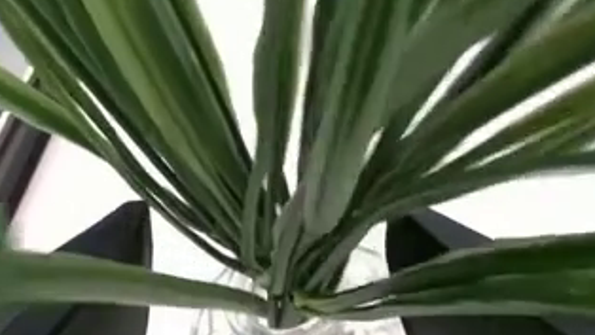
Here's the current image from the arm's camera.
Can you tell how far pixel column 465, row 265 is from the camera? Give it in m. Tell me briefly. Estimated at 0.084 meters.
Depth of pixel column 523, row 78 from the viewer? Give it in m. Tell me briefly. Roughly 0.081 meters.
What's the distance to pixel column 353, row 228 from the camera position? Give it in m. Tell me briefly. Its depth is about 0.102 meters.
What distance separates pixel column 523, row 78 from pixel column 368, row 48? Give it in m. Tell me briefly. I get 0.020 meters.
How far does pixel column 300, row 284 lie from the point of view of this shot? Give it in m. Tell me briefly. It's about 0.111 meters away.
